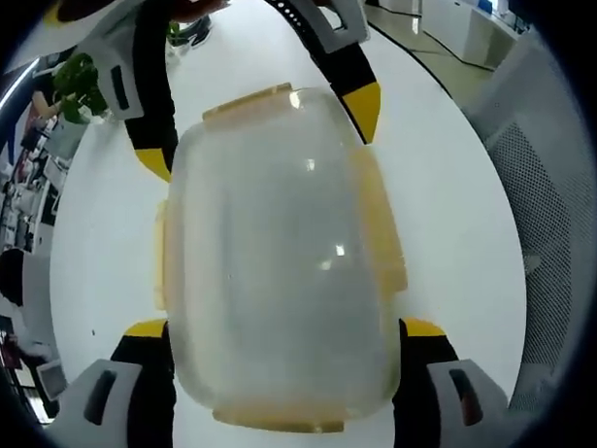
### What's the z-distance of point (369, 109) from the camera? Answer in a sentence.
The distance between the lens and point (369, 109) is 88 millimeters.

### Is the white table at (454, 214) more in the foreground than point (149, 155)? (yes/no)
no

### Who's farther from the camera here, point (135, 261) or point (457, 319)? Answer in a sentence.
From the camera's viewpoint, the farther of point (135, 261) and point (457, 319) is point (135, 261).

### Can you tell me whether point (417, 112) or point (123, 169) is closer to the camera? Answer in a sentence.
Out of point (417, 112) and point (123, 169), closest to the camera is point (417, 112).

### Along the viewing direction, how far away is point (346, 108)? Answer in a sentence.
The camera is separated from point (346, 108) by 88 millimeters.

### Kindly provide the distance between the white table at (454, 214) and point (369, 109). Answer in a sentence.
The distance separating the white table at (454, 214) and point (369, 109) is roughly 115 millimeters.

